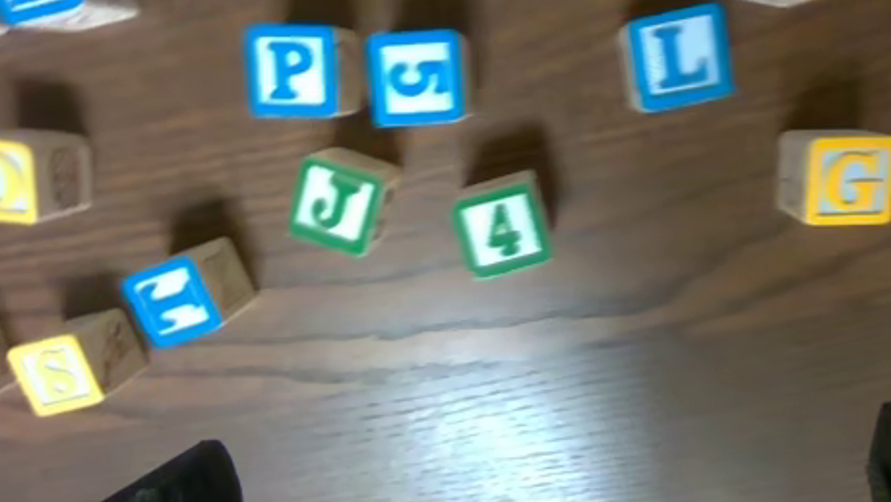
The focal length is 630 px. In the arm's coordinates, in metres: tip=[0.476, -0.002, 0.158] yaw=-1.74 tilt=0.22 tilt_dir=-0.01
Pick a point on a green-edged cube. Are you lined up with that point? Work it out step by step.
Green-edged cube: at (496, 212)
Spot straight below the gripper: (547, 265)
Gap right in the image ≈ -0.018 m
Gap up in the image ≈ 0.019 m
Image right, in the arm's axes = (cos(yaw), sin(yaw)) = (cos(-1.74), sin(-1.74)) = (-0.168, -0.986)
Image up, in the arm's axes = (-sin(yaw), cos(yaw)) = (0.986, -0.168)
Move = gap right · image right + gap up · image up = -0.018 · (-0.168, -0.986) + 0.019 · (0.986, -0.168) = (0.022, 0.015) m
Goal = tip + move = (0.476, -0.002) + (0.022, 0.015) = (0.498, 0.013) m
Length of the move = √(0.022² + 0.015²) = 0.027 m
Lined up (within 0.02 m)? 0.027 ≥ 0.02, so no
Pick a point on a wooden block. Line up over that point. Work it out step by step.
Wooden block: at (20, 169)
Spot straight below the gripper: (547, 265)
Gap right in the image ≈ -0.192 m
Gap up in the image ≈ 0.033 m
Image right, in the arm's axes = (cos(yaw), sin(yaw)) = (cos(-1.74), sin(-1.74)) = (-0.168, -0.986)
Image up, in the arm's axes = (-sin(yaw), cos(yaw)) = (0.986, -0.168)
Move = gap right · image right + gap up · image up = -0.192 · (-0.168, -0.986) + 0.033 · (0.986, -0.168) = (0.065, 0.184) m
Goal = tip + move = (0.476, -0.002) + (0.065, 0.184) = (0.541, 0.182) m
Length of the move = √(0.065² + 0.184²) = 0.195 m
Already lined up (within 0.02 m)? 0.195 ≥ 0.02, so no
